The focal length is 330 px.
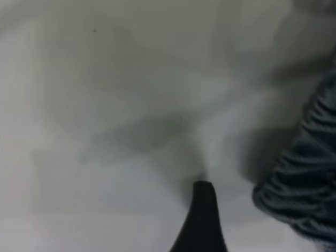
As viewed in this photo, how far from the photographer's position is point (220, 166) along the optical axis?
12.0 centimetres

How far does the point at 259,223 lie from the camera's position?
0.431 feet

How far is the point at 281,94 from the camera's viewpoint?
0.11 m

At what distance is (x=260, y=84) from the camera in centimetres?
10.8

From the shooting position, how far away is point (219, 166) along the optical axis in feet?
0.39

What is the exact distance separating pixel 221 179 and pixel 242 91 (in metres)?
0.03

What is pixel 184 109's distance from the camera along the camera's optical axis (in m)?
0.11

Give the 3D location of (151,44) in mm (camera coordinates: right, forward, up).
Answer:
(-5, 101, 25)

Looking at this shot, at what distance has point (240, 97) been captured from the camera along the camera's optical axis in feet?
0.36

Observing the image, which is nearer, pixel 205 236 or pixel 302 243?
pixel 205 236

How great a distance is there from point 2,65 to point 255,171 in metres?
0.09

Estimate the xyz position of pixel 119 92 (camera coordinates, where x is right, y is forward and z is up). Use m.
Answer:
(-0.016, 0.106, 0.011)

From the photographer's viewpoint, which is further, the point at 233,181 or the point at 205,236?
the point at 233,181

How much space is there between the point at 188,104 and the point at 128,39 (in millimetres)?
28

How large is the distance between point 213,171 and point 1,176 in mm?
74

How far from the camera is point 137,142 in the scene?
11.3cm

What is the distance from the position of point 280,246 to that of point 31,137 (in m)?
0.11

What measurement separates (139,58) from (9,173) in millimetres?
60

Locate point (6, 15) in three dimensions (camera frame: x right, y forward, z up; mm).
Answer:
(-46, 95, 32)

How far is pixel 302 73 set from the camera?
0.11 meters
